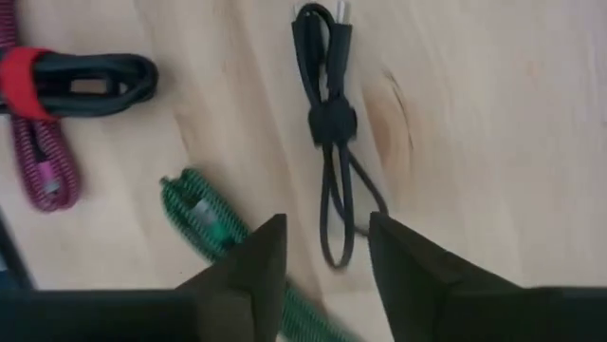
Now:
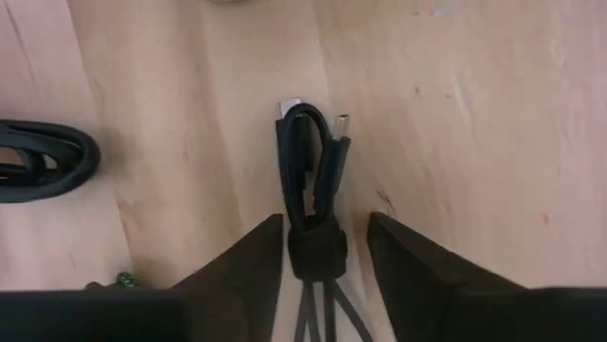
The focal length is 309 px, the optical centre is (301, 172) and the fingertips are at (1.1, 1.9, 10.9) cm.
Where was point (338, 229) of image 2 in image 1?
[349, 106]
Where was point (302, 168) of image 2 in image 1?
[315, 60]
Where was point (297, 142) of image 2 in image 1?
[309, 39]
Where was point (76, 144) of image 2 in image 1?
[138, 65]
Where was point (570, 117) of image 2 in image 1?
out of view
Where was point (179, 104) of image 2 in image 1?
[214, 26]
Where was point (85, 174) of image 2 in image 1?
[147, 88]
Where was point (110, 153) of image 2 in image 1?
[164, 76]
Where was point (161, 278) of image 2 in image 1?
[216, 177]
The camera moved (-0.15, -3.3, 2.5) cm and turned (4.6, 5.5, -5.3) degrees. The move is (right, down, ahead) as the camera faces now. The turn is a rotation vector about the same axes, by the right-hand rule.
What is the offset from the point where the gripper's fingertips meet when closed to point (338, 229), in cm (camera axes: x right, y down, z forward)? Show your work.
Same point in image 1: (349, 106)
Lens distortion: small
Without the rotation = (349, 106) rotated by (-4.6, -5.5, 5.3) degrees = (323, 135)
Parallax in y = 135 - 229 = -94 px
Pixels from centre = 135 - 172 = -37 px
Depth = (focal length * move down - pixels from centre * move ahead) / parallax = (309 * (-3.3) - (-37) * 2.5) / (-94) = (-1019.7 - (-92.5)) / (-94) = -927.2 / (-94) = 9.9 cm
Right of the camera = (x - centre x) * depth / focal length = (338 - 301) * 9.9 / 309 = 1.2 cm
Down from the camera = (y - centre y) * depth / focal length = (229 - 172) * 9.9 / 309 = 1.8 cm
From the fingertips = (right, down, depth) - fingertips = (1.2, 1.8, 9.9) - (1.1, 1.9, 10.9) = (0.1, -0.1, -1.0) cm
If I closed now, would that point be between the fingertips? yes
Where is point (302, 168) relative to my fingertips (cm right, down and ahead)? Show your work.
Same point in image 1: (315, 60)
Lens distortion: small
Without the rotation = (315, 60) rotated by (-4.6, -5.5, 5.3) degrees = (294, 88)
Parallax in y = 88 - 168 = -80 px
Pixels from centre = 88 - 172 = -84 px
Depth = (focal length * move down - pixels from centre * move ahead) / parallax = (309 * (-3.3) - (-84) * 2.5) / (-80) = (-1019.7 - (-210)) / (-80) = -809.7 / (-80) = 10.1 cm
Right of the camera = (x - centre x) * depth / focal length = (302 - 301) * 10.1 / 309 = 0.0 cm
Down from the camera = (y - centre y) * depth / focal length = (168 - 172) * 10.1 / 309 = -0.1 cm
From the fingertips = (right, down, depth) - fingertips = (0.0, -0.1, 10.1) - (1.1, 1.9, 10.9) = (-1.1, -2.0, -0.8) cm
If I closed now, would that point be between the fingertips? no
